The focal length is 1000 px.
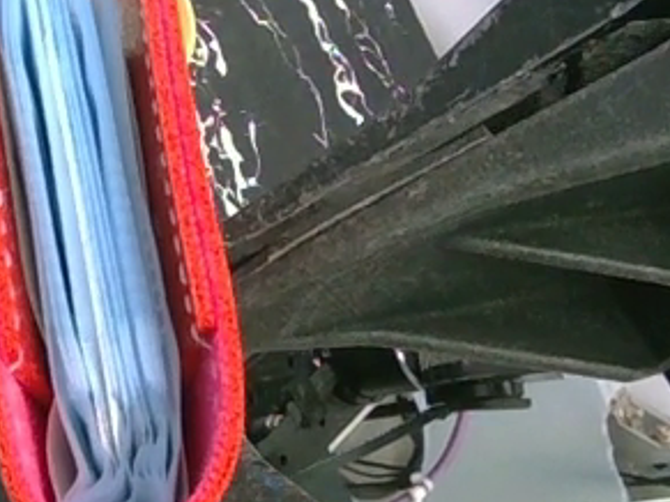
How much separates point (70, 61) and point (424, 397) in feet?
1.757

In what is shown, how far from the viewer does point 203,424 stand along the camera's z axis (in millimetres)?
84

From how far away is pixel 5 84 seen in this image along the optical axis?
8.8cm

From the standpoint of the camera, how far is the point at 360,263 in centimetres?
13.4

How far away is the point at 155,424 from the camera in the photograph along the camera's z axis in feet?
0.275

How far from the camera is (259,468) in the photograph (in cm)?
10.2

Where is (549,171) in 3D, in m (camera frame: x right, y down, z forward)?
(0.025, -0.010, 0.128)

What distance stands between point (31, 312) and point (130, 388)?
1.1 cm

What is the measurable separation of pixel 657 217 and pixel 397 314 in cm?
4.0

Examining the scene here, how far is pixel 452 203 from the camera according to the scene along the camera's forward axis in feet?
0.429

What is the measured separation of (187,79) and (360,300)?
5.7 cm

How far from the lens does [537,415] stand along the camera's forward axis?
769mm

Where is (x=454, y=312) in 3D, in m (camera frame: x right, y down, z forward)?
(0.017, 0.009, 0.157)

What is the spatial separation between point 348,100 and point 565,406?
298mm

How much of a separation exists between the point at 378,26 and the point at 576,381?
0.317 meters

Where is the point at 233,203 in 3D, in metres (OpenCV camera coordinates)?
(-0.060, -0.027, 0.580)

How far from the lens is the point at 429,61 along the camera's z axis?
30.34 inches

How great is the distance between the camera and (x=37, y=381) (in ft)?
0.266
